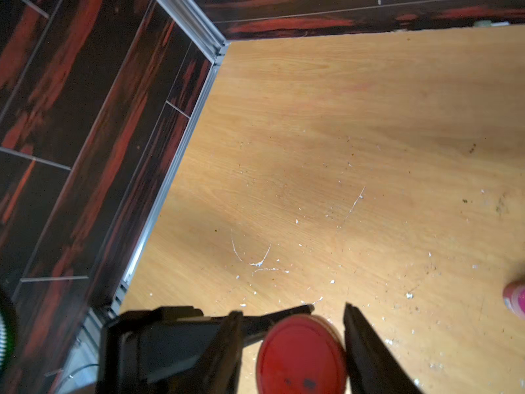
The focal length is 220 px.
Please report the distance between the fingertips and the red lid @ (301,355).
0.8 inches
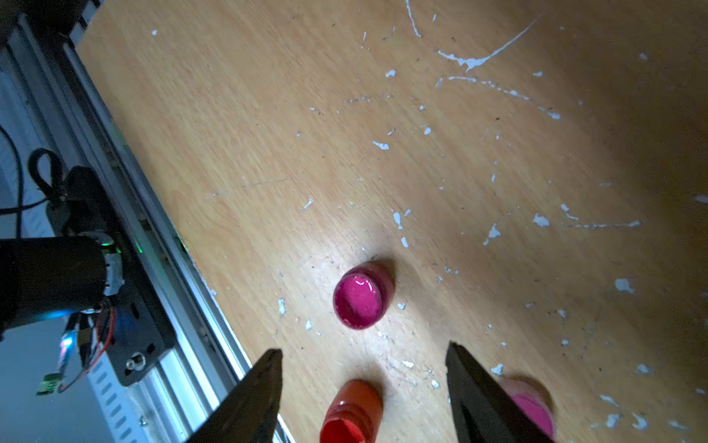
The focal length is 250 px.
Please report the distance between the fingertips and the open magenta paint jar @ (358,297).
1.9 inches
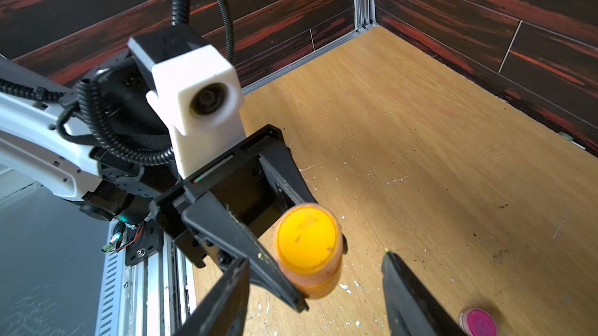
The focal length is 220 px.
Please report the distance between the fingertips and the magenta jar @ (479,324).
12.0 inches
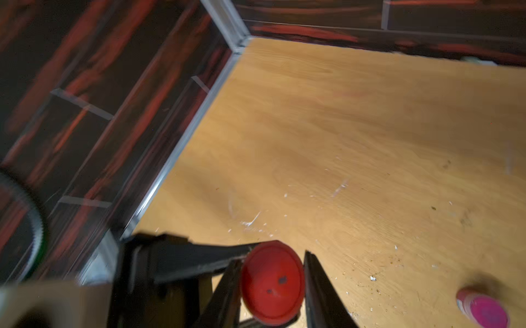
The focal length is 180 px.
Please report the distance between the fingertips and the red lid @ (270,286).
0.4 inches
